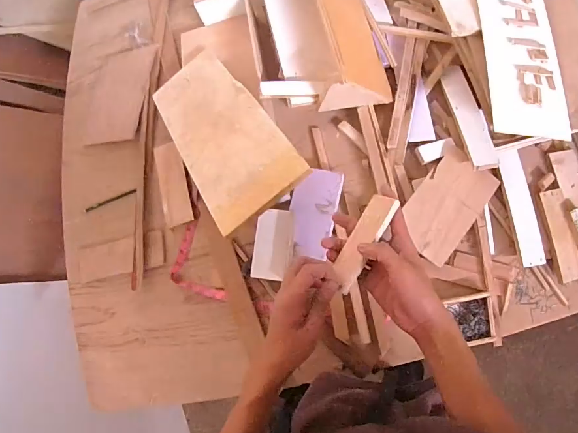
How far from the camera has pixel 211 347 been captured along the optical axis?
748mm

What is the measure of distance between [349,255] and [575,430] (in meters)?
1.793

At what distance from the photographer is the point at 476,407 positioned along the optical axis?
396 millimetres

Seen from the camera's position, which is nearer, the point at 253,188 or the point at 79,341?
the point at 253,188

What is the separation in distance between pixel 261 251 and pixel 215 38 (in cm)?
49.6

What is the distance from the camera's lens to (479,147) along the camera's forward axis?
695 mm

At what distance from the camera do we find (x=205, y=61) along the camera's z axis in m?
0.818

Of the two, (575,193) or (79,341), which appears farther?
(79,341)

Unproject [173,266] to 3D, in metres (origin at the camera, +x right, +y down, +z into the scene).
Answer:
(-0.239, 0.099, 0.798)

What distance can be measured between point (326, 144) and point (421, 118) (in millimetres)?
200

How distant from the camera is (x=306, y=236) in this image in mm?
734

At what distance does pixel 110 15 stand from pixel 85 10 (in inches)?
4.86

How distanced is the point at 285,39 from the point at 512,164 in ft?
1.669

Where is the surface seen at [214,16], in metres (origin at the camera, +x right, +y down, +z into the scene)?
(-0.180, -0.466, 0.840)

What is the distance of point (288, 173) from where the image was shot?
2.043ft

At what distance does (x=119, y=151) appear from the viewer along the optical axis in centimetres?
86.9

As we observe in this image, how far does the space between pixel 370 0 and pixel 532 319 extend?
0.783 metres

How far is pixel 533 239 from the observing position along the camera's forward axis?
0.668m

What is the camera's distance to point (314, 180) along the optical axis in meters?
0.761

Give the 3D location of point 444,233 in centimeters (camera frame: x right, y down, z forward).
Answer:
(28.9, 2.9, 70.8)
